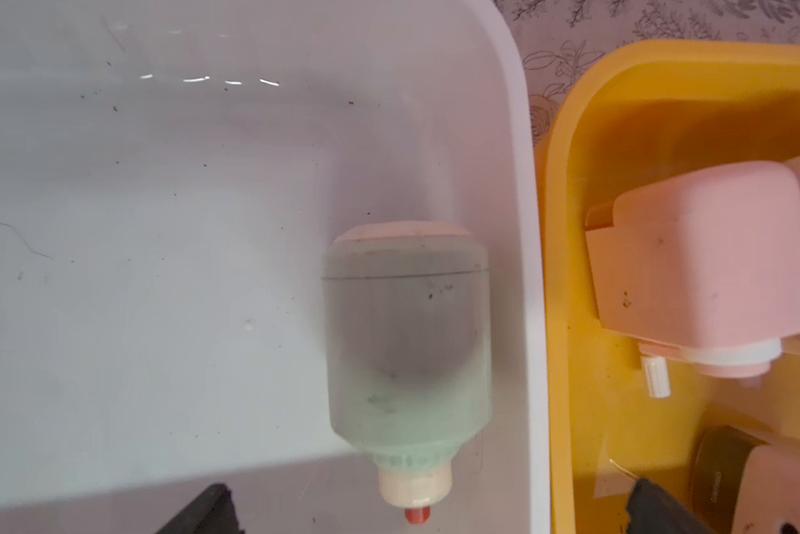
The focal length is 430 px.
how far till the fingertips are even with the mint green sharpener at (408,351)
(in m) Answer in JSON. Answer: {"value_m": 0.032}
